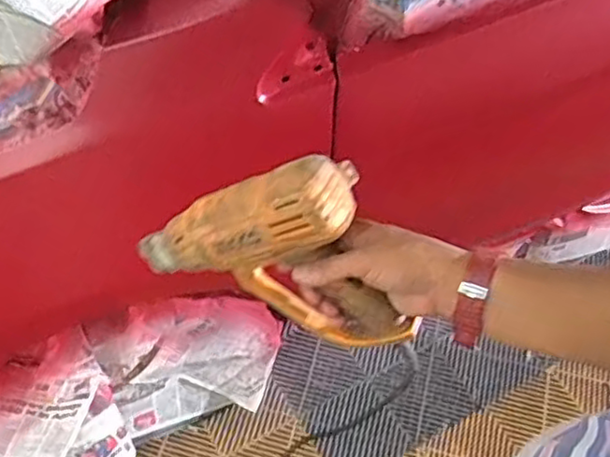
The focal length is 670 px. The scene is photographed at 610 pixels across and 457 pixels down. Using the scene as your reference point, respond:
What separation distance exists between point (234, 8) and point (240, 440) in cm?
102.6

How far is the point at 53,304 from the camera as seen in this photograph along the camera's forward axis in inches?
39.43

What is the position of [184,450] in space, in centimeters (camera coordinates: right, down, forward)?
(-27.1, 50.2, 148.6)

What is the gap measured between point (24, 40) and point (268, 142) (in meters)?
0.324

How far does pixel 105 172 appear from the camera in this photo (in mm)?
880

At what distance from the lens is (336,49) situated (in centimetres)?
89.0

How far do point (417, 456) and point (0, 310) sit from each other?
0.990 meters

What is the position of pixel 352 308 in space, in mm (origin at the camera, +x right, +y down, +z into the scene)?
(42, 73, 601)

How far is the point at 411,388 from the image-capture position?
5.259 ft

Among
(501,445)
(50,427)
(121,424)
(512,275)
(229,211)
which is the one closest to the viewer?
(512,275)

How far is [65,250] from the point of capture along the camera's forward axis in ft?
3.138

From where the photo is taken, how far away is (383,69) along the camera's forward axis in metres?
0.953

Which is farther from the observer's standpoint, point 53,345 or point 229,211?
point 53,345

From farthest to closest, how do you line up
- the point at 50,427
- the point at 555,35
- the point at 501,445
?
the point at 501,445, the point at 50,427, the point at 555,35

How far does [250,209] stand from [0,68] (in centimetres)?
50.2

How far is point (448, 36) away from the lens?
945 millimetres

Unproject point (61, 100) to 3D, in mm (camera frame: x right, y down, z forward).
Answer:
(-320, -168, 887)

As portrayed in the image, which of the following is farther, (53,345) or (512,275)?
(53,345)

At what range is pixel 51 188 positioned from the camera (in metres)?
0.876

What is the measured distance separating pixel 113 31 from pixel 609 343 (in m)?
0.657

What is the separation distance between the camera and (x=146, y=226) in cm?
95.9

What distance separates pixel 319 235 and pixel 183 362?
0.762 m

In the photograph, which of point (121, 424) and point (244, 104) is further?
point (121, 424)
